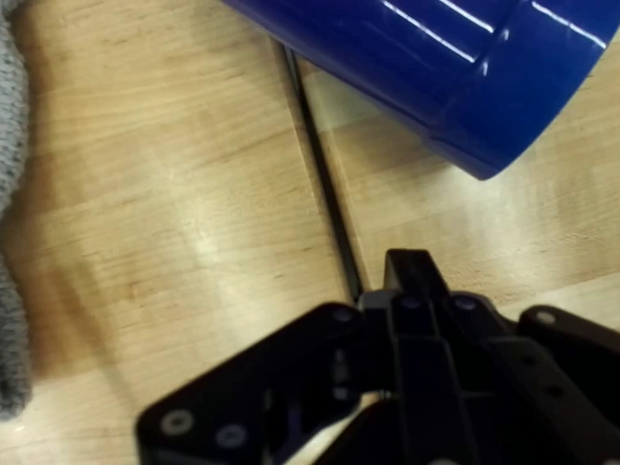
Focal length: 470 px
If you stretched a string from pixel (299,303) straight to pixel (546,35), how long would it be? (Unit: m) Roughly 0.154 meters.
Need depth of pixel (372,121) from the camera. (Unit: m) It's roughly 0.223 meters from the lens.
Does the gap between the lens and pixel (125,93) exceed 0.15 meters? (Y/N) Y
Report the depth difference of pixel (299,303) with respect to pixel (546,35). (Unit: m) About 0.103 meters further away.
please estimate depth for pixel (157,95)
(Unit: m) Pixel (157,95) sits about 0.225 meters away.
